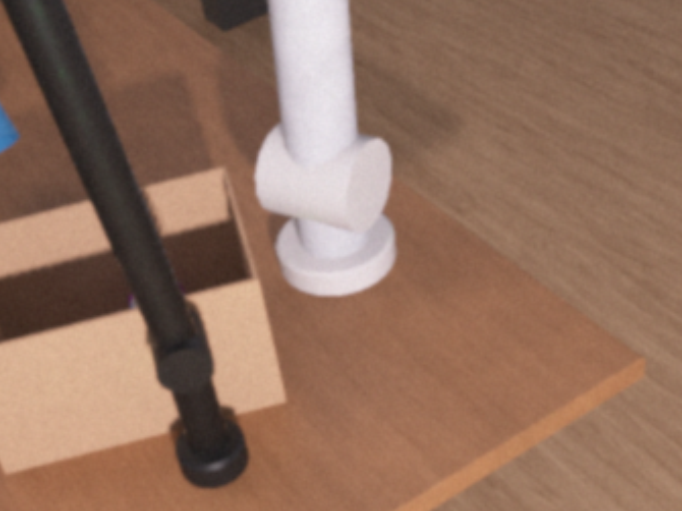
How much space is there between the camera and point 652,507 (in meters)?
1.923

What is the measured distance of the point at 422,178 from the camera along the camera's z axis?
272.8cm

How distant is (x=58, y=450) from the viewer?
110.6 cm

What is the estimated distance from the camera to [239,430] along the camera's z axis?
42.22 inches

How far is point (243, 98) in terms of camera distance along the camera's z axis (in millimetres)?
1616

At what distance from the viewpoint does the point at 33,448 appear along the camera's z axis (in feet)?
3.597

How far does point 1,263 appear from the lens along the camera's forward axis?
1.185m

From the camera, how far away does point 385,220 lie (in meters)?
1.296
